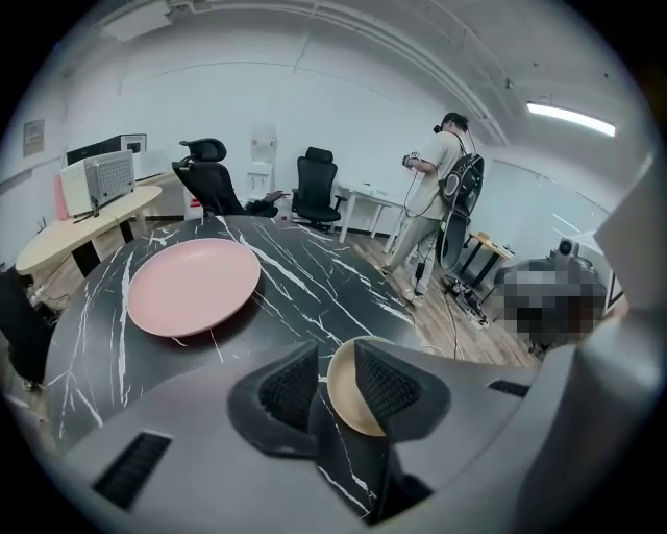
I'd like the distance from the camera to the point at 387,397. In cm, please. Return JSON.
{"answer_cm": 6.3}
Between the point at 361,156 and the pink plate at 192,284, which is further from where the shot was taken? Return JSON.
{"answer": "point at 361,156"}
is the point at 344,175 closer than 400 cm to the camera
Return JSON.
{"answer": true}
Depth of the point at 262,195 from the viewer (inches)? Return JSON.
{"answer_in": 64.8}
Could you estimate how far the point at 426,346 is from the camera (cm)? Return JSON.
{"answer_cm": 103.9}
